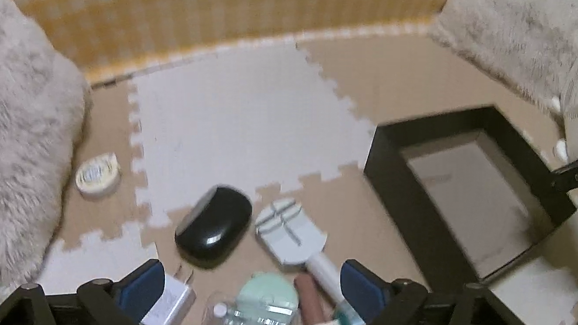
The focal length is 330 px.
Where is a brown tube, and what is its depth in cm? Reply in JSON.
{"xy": [311, 300], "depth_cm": 24.8}
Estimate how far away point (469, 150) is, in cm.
36.2
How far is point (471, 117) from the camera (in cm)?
32.7
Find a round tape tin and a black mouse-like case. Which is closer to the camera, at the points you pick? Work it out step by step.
Round tape tin: at (99, 173), depth: about 33.5 cm
Black mouse-like case: at (214, 226), depth: about 27.9 cm
Compare the depths: 27.9 < 33.5
Answer: black mouse-like case
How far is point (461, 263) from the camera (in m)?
0.206
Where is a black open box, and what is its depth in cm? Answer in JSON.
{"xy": [420, 136], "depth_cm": 32.4}
